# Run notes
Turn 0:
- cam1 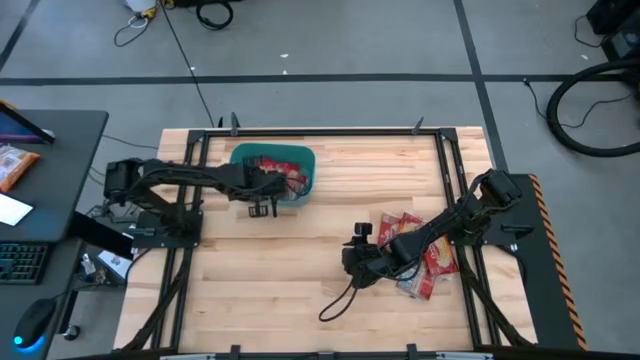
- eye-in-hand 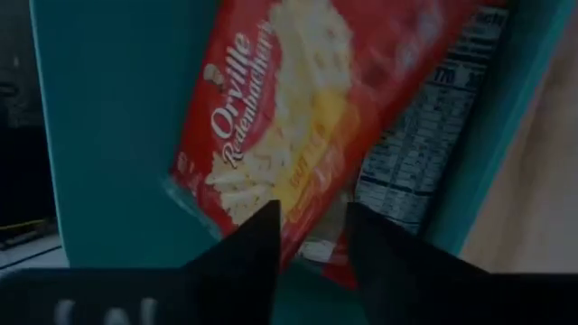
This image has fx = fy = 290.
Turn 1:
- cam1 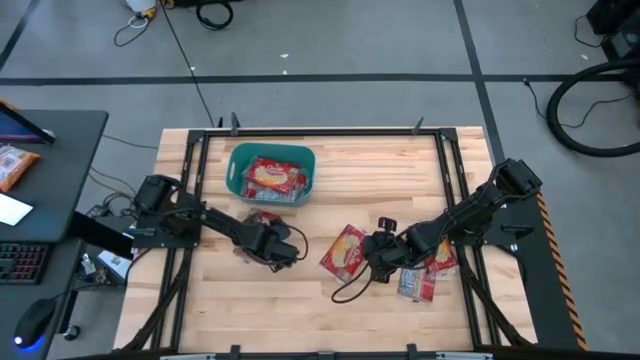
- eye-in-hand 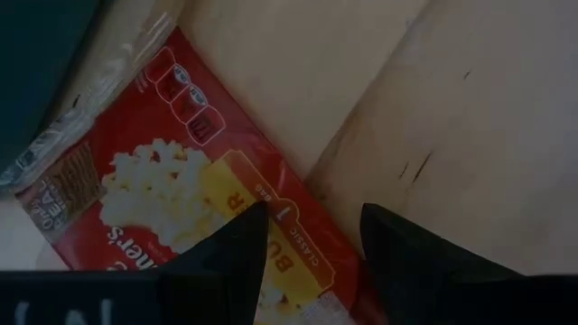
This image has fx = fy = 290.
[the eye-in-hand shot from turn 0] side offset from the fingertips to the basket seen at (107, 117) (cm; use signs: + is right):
-11.2
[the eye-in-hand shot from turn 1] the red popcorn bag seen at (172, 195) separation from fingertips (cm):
5.9
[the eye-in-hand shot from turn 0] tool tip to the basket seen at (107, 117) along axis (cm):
6.3
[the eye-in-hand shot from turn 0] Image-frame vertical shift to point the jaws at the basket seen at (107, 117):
up
